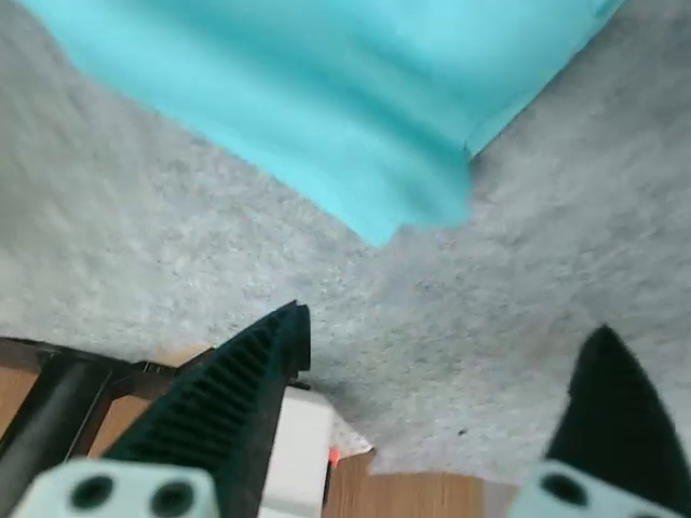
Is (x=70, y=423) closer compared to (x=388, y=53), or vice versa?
(x=388, y=53)

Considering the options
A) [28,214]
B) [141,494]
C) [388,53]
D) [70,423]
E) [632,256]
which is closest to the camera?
[141,494]

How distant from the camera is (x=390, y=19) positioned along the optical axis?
0.117 metres

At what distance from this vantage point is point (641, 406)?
0.302 ft

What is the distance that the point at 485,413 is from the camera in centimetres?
25.4

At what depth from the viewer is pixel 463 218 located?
158mm

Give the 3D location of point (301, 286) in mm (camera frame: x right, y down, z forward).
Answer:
(-15, 14, 198)

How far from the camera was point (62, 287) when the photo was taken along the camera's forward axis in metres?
0.225

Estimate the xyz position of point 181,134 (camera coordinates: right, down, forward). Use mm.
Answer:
(-49, -37, 152)

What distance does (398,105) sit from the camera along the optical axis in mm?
133

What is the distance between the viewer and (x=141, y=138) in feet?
0.512

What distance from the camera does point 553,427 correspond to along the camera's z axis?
25.3cm

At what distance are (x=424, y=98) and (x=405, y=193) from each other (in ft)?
0.097

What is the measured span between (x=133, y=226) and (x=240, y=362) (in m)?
0.103

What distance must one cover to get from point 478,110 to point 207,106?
0.075m

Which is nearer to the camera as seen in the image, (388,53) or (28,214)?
(388,53)

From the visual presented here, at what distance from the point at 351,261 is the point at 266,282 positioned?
38mm

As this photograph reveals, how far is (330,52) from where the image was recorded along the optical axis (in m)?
0.125

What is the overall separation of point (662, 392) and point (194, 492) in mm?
221

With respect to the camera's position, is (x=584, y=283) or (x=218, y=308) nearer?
(x=584, y=283)

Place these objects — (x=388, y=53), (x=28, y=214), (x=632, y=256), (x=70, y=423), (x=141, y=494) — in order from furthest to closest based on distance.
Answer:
(x=70, y=423)
(x=28, y=214)
(x=632, y=256)
(x=388, y=53)
(x=141, y=494)

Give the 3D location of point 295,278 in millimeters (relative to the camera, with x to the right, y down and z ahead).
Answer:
(-18, 11, 195)

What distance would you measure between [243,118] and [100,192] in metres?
0.070
